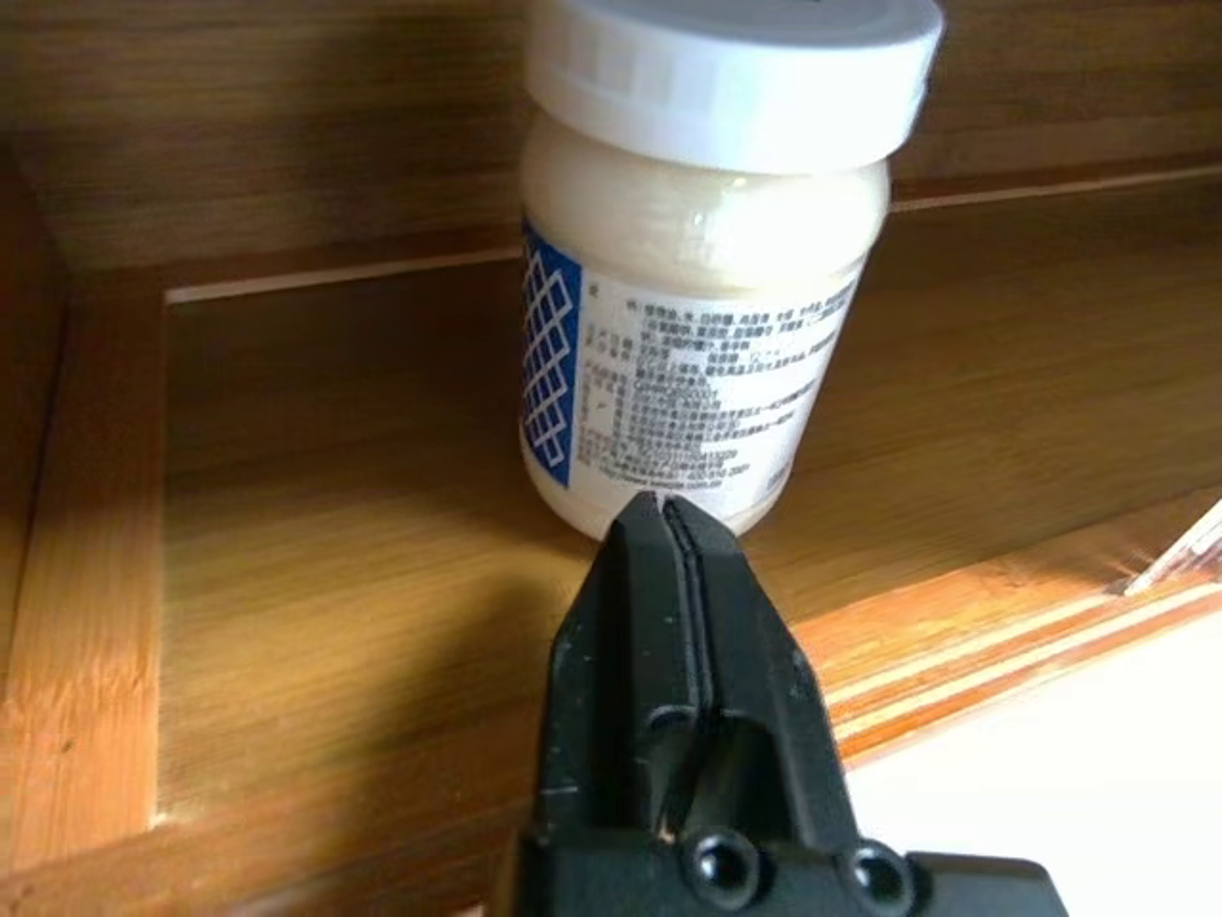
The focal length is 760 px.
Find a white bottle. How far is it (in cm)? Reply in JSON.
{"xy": [711, 142], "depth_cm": 9.2}
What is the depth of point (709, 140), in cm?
9.2
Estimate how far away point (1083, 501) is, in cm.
17.6
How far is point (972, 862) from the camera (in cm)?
6.2
